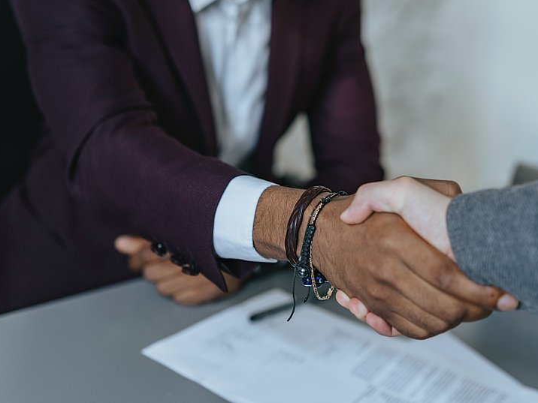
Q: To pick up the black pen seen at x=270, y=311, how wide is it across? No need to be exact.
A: 8 mm
